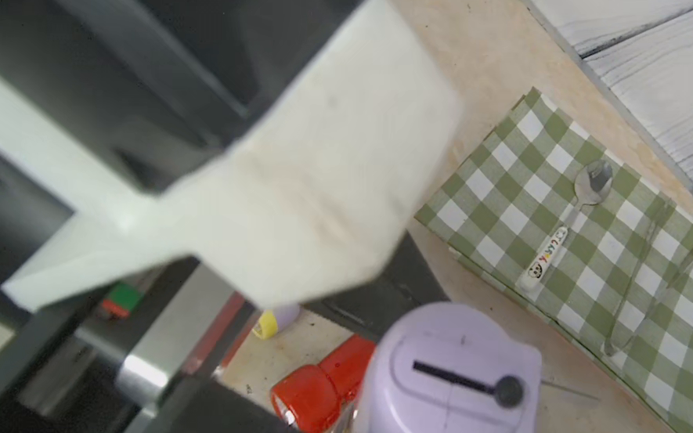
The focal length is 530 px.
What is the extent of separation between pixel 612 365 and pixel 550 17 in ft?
1.475

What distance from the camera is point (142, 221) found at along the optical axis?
0.076 m

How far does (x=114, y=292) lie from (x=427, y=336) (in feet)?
0.210

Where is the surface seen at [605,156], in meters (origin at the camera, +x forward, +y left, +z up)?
(0.520, -0.280, 0.059)

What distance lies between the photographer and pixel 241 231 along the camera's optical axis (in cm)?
6.5

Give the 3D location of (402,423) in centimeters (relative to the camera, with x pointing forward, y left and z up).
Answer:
(11.0, -1.2, -3.9)

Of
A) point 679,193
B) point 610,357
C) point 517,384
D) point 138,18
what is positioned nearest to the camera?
point 138,18

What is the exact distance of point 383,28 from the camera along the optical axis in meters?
0.064

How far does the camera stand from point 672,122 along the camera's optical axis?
55.8cm

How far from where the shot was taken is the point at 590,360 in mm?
438

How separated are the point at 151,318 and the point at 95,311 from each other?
1.0cm

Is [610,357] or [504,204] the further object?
[504,204]

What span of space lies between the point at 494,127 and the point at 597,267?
180 millimetres

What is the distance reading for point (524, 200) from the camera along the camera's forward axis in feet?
1.652

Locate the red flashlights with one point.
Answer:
(326, 389)

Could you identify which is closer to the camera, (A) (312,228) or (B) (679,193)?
(A) (312,228)

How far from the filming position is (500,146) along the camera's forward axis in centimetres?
52.5

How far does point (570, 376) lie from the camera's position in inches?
16.98
